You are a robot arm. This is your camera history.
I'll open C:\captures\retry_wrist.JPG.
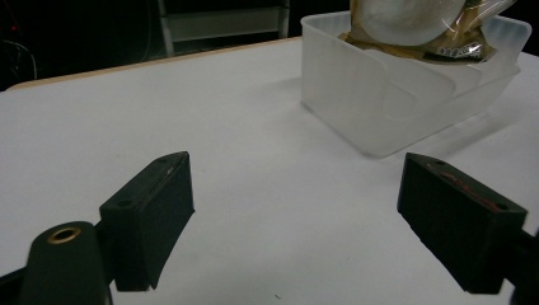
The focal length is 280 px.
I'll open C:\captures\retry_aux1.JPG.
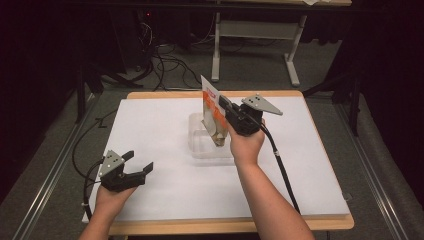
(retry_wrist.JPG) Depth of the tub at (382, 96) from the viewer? 21.9 cm.
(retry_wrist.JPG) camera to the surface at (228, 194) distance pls 22.0 cm.
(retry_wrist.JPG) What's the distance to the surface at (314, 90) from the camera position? 29.2 cm.
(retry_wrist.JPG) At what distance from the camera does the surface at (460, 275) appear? 7.3 cm.
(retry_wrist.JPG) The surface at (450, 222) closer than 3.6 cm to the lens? No.
